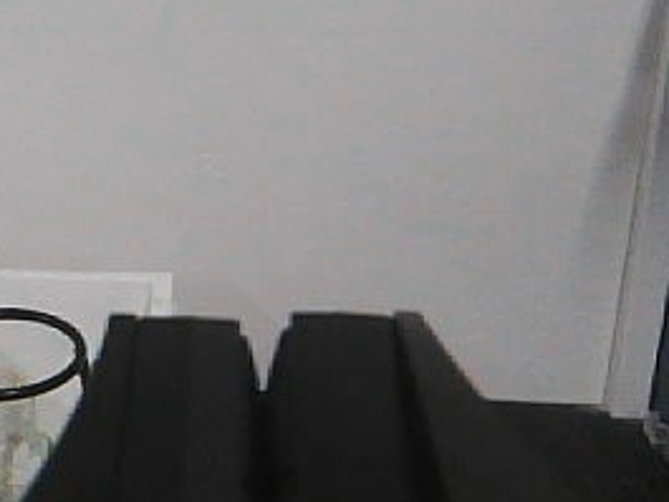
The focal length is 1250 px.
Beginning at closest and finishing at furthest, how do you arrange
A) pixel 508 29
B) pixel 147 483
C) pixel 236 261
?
pixel 147 483, pixel 508 29, pixel 236 261

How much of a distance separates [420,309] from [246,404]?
0.727 metres

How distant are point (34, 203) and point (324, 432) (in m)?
0.702

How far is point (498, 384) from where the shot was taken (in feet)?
2.804

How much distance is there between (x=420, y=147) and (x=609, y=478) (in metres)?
0.226

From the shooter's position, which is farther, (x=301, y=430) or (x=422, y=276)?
(x=422, y=276)

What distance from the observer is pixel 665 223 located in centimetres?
80.1

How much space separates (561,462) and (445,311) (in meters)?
0.114

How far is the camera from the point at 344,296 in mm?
820

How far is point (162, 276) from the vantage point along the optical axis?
28.91 inches

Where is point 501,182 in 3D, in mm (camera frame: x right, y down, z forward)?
(105, -43, 794)

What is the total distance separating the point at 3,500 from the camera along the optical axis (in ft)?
2.045

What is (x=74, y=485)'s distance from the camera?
9.1 cm

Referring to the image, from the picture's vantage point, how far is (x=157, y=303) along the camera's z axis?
714 millimetres

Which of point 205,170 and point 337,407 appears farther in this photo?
point 205,170

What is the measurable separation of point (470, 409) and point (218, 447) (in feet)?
0.065

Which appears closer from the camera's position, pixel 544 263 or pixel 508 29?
pixel 508 29

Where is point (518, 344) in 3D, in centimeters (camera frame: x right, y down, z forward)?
(12.1, 6.0, 84.4)

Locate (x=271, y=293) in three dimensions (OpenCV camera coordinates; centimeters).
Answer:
(-4.0, 2.8, 81.6)

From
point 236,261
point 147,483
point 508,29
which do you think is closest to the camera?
point 147,483

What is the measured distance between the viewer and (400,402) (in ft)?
0.345

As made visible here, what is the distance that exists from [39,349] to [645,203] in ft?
1.254

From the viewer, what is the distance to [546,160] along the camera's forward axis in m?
0.790
